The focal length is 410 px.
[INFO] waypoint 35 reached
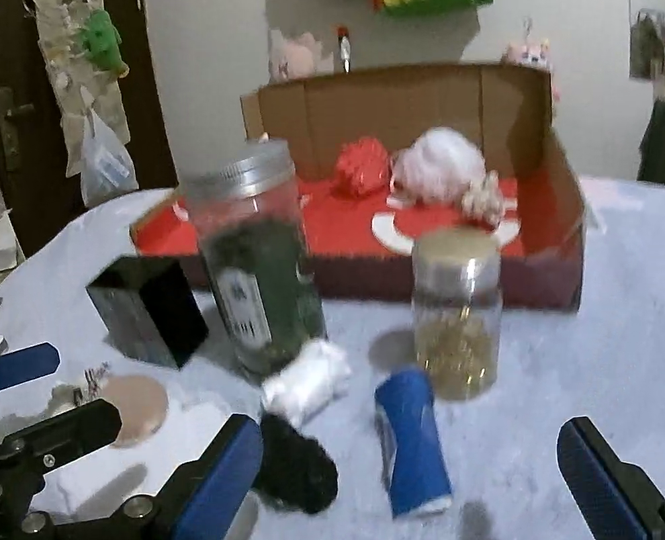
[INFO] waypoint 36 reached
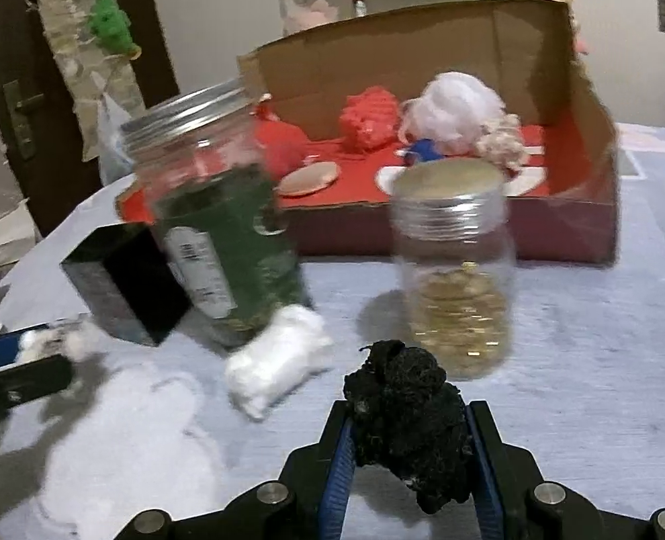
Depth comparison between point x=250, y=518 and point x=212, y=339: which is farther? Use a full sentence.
Comparing point x=212, y=339 and point x=250, y=518, the more distant object is point x=212, y=339.
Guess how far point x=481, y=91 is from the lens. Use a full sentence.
Seen from the camera, point x=481, y=91 lies at a depth of 328 mm.
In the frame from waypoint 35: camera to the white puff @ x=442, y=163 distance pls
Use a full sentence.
The distance from the camera to the white puff @ x=442, y=163 is 382 mm.
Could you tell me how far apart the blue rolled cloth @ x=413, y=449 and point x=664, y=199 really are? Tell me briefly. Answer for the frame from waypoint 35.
Straight-line distance, the blue rolled cloth @ x=413, y=449 to point x=664, y=199: 426 mm.
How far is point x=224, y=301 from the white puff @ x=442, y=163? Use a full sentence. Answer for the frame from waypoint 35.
Taking depth into account, point x=224, y=301 and the white puff @ x=442, y=163 are 265 mm apart.
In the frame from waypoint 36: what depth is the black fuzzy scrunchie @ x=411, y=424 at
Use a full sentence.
In camera coordinates, the black fuzzy scrunchie @ x=411, y=424 has a depth of 98 mm.
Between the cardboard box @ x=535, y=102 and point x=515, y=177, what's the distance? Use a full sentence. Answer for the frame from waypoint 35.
Taking depth into account, the cardboard box @ x=535, y=102 and point x=515, y=177 are 94 mm apart.
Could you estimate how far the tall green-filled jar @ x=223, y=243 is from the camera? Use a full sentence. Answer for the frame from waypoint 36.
Looking through the camera, the tall green-filled jar @ x=223, y=243 is about 164 mm away.
